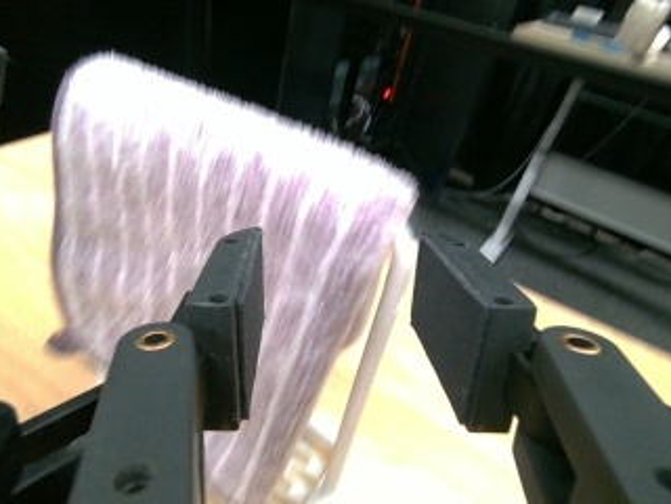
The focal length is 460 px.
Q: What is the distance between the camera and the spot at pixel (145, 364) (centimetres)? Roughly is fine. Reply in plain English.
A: From the viewpoint of this photo, the spot at pixel (145, 364) is 6 cm away.
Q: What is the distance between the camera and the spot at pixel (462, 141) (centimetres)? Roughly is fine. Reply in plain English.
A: From the viewpoint of this photo, the spot at pixel (462, 141) is 152 cm away.
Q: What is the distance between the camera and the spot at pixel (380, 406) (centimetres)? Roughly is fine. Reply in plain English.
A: From the viewpoint of this photo, the spot at pixel (380, 406) is 32 cm away.
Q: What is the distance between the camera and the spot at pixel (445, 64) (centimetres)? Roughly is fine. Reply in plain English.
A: From the viewpoint of this photo, the spot at pixel (445, 64) is 167 cm away.
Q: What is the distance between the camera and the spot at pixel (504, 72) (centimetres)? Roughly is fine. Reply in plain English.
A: From the viewpoint of this photo, the spot at pixel (504, 72) is 180 cm away.
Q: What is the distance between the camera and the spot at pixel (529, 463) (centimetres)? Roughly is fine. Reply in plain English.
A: From the viewpoint of this photo, the spot at pixel (529, 463) is 7 cm away.
